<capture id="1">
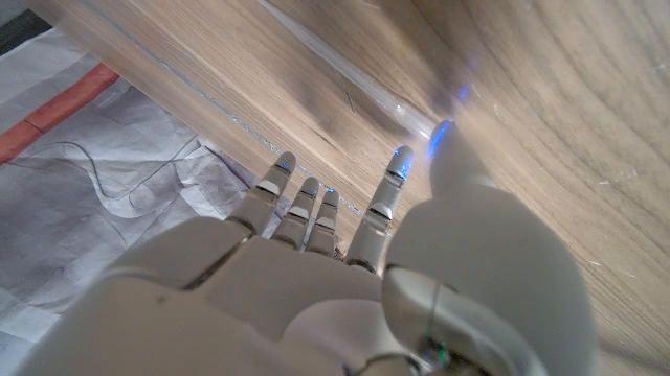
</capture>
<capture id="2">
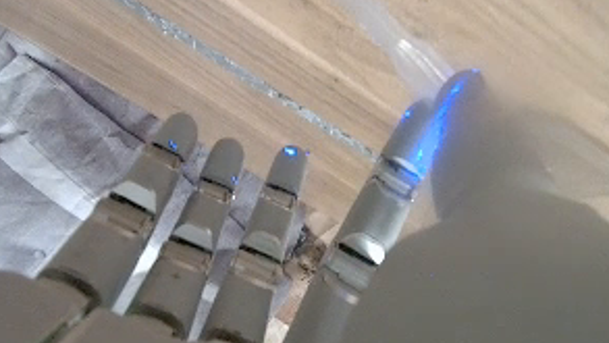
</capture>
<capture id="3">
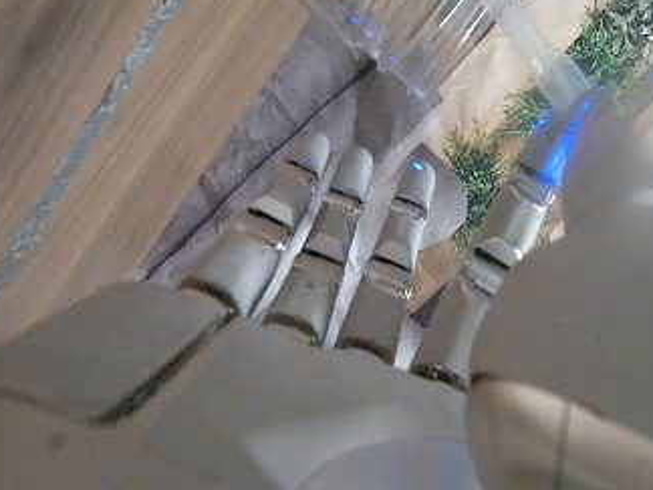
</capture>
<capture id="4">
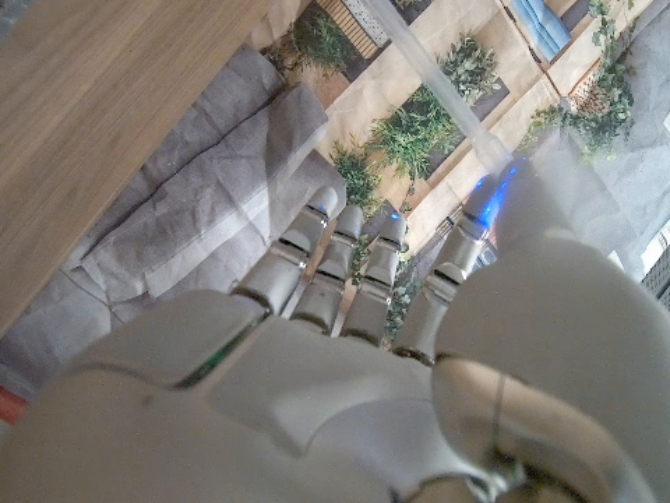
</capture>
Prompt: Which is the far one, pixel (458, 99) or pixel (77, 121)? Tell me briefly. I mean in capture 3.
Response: Farther: pixel (458, 99)

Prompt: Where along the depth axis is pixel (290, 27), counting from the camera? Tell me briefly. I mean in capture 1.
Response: It's 15.1 cm away.

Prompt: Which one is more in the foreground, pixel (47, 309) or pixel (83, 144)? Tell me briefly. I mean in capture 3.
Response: Pixel (83, 144), I think.

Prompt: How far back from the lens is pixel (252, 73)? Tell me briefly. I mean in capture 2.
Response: 35.2 cm.

